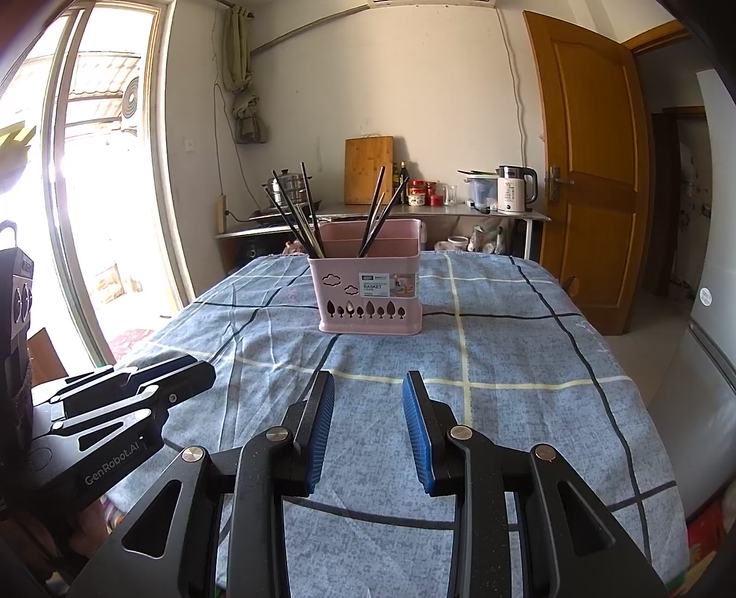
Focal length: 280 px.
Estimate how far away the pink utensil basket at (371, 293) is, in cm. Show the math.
Physical span ~ 14.1 cm
Opposite edges: (312, 278), (418, 277)
Apparent span = sqrt((418 - 312)**2 + (278 - 277)**2) = 106 px
Depth = focal length * physical span / apparent span = 280 * 14.1 / 106 = 37.2 cm
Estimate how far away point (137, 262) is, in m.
2.40
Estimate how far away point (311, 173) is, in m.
1.73
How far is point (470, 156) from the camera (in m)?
1.46
